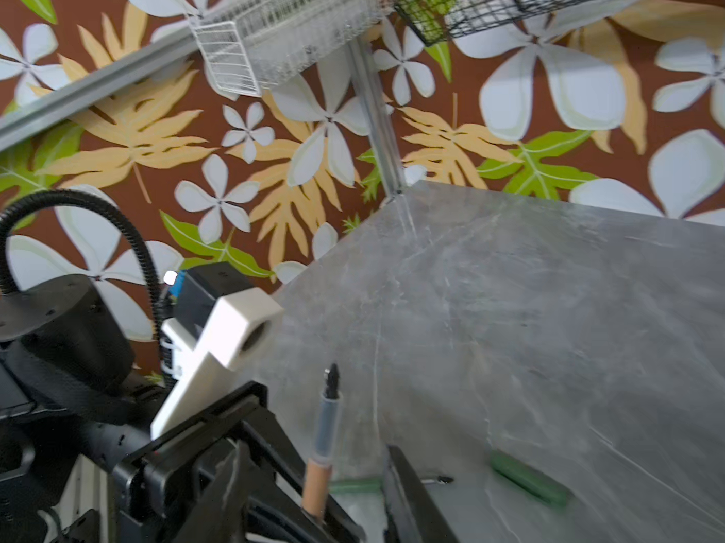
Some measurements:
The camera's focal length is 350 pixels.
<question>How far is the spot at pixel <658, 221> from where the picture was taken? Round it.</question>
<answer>0.49 m</answer>
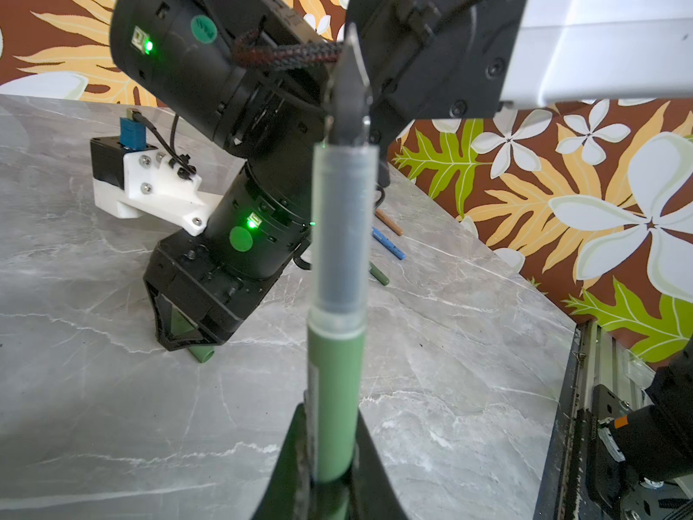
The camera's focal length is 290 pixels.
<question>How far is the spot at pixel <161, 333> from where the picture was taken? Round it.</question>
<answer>0.21 m</answer>
